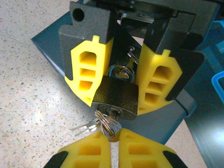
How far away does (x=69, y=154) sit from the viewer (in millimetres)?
61

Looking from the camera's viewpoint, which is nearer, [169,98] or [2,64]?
[169,98]

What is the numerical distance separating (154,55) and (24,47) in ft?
0.819

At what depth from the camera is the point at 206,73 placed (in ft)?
1.550

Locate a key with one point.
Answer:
(113, 123)

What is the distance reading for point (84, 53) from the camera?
0.264 ft

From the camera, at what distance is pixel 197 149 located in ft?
1.622

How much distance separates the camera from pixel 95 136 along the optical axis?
79mm

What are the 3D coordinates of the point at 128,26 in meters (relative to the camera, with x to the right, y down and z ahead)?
(0.018, -0.066, 0.153)

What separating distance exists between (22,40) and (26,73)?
6.9 cm

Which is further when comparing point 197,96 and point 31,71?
point 197,96

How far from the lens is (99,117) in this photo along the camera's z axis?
0.090 m

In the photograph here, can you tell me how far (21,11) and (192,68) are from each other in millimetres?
324

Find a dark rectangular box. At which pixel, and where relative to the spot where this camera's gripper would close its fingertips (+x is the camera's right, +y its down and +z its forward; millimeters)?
(157, 122), offset (43, 2, 42)

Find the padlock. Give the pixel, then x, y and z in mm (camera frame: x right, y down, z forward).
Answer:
[115, 98], at (2, 9, 90)

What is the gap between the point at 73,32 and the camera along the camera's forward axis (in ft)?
0.227

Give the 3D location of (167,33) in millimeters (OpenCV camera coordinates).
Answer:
(25, -23, 62)

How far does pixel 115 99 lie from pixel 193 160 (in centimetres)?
50.4

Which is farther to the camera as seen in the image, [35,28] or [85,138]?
[35,28]

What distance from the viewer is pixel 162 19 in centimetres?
6.6
